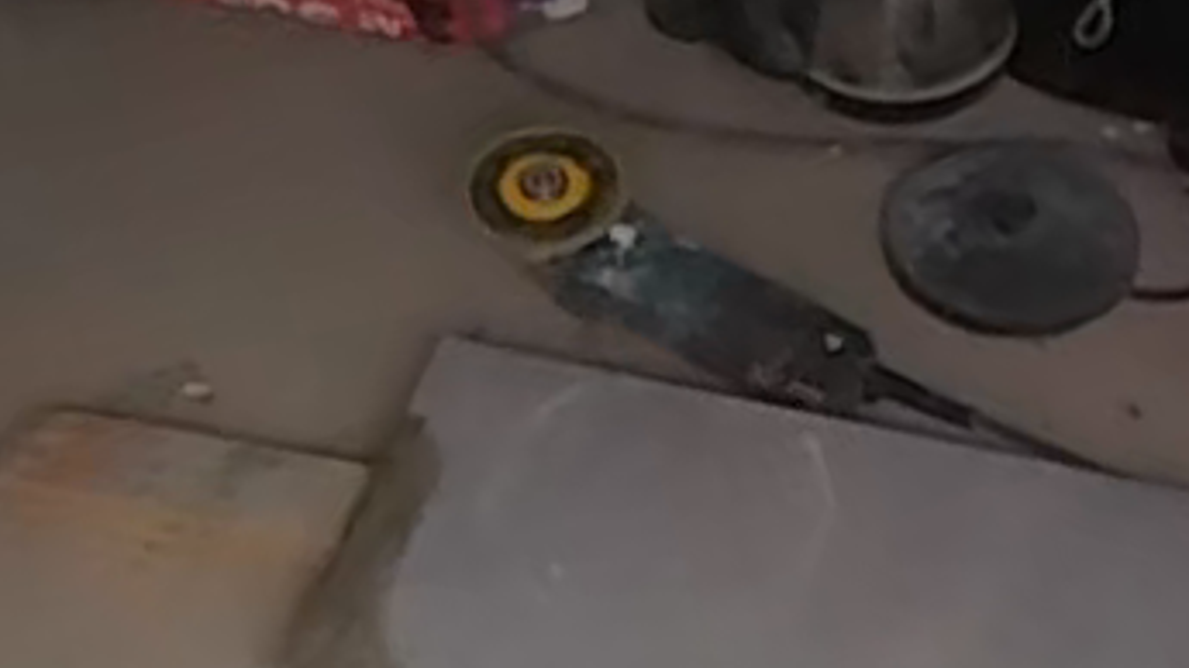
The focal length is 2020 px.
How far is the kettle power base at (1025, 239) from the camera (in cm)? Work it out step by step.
Endpoints: (878, 236), (1140, 236)
Physical size ≈ 16.2 cm
Apparent size = 1140 − 878 = 262 px
Depth = focal length × physical size ÷ apparent size = 2020 × 16.2 ÷ 262 = 124.9 cm
